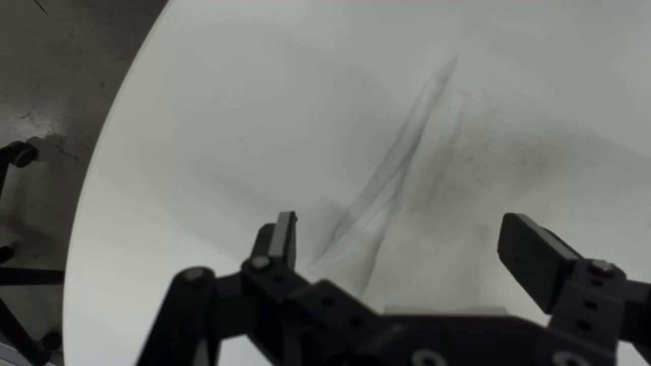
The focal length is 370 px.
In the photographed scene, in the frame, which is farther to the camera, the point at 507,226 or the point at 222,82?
the point at 222,82

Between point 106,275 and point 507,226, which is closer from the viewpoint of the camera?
point 507,226

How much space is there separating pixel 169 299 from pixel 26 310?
1549 millimetres

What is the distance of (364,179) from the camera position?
20.8 centimetres

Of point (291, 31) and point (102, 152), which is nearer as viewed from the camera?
point (291, 31)

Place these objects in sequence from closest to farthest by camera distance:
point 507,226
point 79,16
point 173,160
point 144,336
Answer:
point 507,226 → point 173,160 → point 144,336 → point 79,16

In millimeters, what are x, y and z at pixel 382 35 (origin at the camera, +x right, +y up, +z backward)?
(27, 74, -184)

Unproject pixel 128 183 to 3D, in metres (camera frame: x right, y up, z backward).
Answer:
(-0.118, 0.001, -0.222)

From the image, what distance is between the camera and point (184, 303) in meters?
0.096

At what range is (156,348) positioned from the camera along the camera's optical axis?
0.082 metres

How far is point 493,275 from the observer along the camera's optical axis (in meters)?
0.221

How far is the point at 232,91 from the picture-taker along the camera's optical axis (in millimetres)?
199

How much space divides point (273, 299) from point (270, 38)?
0.455 ft

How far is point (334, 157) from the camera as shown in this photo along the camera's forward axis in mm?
206

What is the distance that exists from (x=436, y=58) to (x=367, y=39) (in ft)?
0.115

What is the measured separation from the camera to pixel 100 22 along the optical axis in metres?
0.970

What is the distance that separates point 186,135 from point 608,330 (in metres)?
0.199

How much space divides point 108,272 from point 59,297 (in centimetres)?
126.0

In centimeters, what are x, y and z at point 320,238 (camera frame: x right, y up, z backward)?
(-0.5, -3.2, -22.3)

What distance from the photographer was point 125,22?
38.00 inches

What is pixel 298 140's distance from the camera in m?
0.204

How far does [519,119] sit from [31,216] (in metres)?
1.408

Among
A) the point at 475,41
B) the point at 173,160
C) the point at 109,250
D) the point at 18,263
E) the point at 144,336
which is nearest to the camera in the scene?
the point at 475,41
